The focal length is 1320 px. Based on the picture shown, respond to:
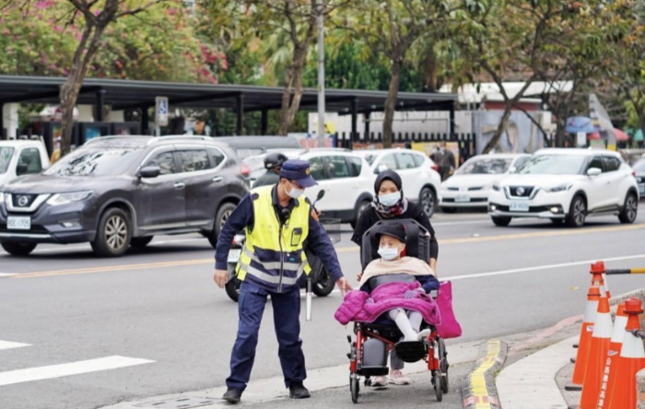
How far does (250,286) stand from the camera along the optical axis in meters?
8.82

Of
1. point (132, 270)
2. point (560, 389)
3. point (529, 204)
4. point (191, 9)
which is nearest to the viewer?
point (560, 389)

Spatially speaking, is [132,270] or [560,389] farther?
[132,270]

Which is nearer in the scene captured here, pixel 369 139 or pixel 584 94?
pixel 369 139

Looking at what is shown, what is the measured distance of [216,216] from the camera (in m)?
21.4

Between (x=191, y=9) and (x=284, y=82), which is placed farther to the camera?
(x=284, y=82)

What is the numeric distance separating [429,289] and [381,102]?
37900 mm

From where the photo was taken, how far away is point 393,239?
888 centimetres

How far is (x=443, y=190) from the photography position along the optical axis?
3419 cm

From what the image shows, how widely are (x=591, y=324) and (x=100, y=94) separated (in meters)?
26.9

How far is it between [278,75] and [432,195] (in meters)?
35.1

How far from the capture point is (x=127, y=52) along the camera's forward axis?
49688 mm

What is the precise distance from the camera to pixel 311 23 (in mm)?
33656

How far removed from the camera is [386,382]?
9.29m

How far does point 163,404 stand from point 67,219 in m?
10.7

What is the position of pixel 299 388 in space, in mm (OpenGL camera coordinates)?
(-154, -1258, -9047)

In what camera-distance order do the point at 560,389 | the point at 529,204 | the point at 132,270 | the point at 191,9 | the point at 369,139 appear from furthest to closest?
the point at 191,9, the point at 369,139, the point at 529,204, the point at 132,270, the point at 560,389

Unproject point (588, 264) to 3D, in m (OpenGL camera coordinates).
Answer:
(3.91, -0.89, -19.47)

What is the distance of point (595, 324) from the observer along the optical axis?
8.09 m

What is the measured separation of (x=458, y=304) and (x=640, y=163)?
29.7m

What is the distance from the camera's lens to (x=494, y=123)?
172 ft

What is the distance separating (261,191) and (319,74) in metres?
27.8

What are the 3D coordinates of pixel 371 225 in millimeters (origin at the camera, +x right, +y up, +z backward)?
(349, -147, -9352)
